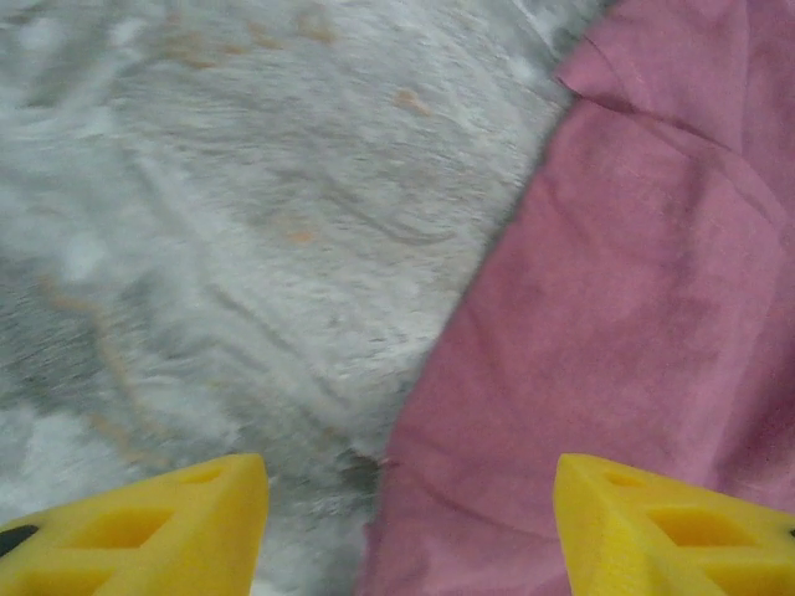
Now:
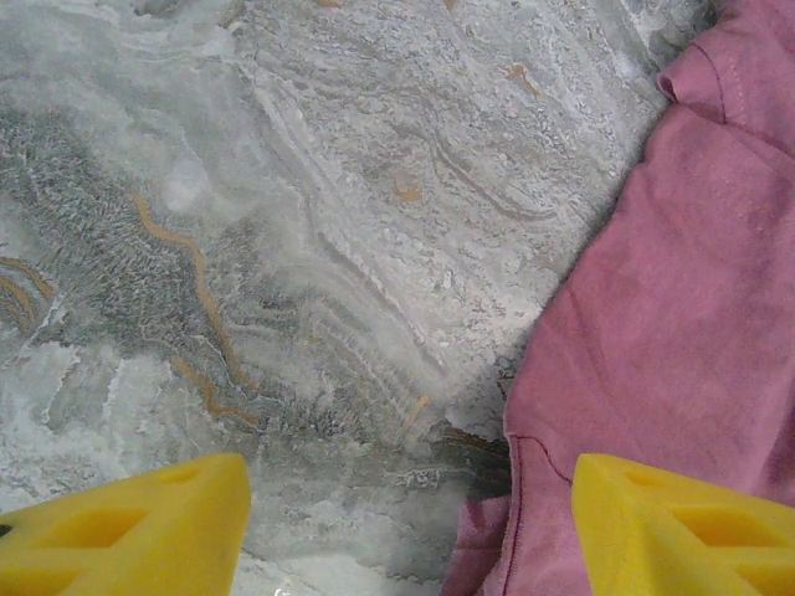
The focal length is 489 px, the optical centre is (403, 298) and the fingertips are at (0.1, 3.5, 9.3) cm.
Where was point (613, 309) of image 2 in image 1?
[515, 321]
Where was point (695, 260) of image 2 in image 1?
[606, 260]
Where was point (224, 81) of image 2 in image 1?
[108, 156]
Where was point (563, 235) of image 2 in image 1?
[465, 254]
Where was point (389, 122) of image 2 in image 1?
[272, 169]
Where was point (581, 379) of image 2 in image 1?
[482, 396]
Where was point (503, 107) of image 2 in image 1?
[391, 135]
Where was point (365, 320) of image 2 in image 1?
[263, 362]
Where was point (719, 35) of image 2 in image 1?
[607, 24]
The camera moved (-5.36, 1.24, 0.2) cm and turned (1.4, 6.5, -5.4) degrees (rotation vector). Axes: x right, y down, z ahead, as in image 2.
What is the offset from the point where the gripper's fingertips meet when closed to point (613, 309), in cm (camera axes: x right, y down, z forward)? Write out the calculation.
Same point in image 1: (515, 321)
Lens distortion: small
With the camera's turn undone = (515, 321) rotated by (-1.4, -6.5, 5.4) degrees = (455, 340)
Shift in x = 455 − 613 = -158 px
Pixels from centre = 455 − 403 = 52 px
Depth = (focal length × move right − pixels from centre × move ahead) / shift = (489 × (-5.36) − 52 × 0.2) / (-158) = (-2621.04 − 10.4) / (-158) = -2631.44 / (-158) = 16.7 cm
Right of the camera = (x − centre x) × depth / focal length = (613 − 403) × 16.7 / 489 = 7.2 cm
Down from the camera = (y − centre y) × depth / focal length = (309 − 298) × 16.7 / 489 = 0.4 cm
From the fingertips = (right, down, depth) − fingertips = (7.2, 0.4, 16.7) − (0.1, 3.5, 9.3) = (7.1, -3.1, 7.4) cm
Would the fingertips close on that exact spot? no
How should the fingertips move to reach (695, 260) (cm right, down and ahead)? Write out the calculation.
Same point in image 1: (606, 260)
Lens distortion: small
With the camera's turn undone = (606, 260) rotated by (-1.4, -6.5, 5.4) degrees = (545, 289)
Shift in x = 545 − 695 = -150 px
Pixels from centre = 545 − 403 = 142 px
Depth = (focal length × move right − pixels from centre × move ahead) / shift = (489 × (-5.36) − 142 × 0.2) / (-150) = (-2621.04 − 28.4) / (-150) = -2649.44 / (-150) = 17.7 cm
Right of the camera = (x − centre x) × depth / focal length = (695 − 403) × 17.7 / 489 = 10.6 cm
Down from the camera = (y − centre y) × depth / focal length = (260 − 298) × 17.7 / 489 = -1.4 cm
From the fingertips = (right, down, depth) − fingertips = (10.6, -1.4, 17.7) − (0.1, 3.5, 9.3) = (10.5, -4.9, 8.4) cm
Would the fingertips close on that exact spot? no
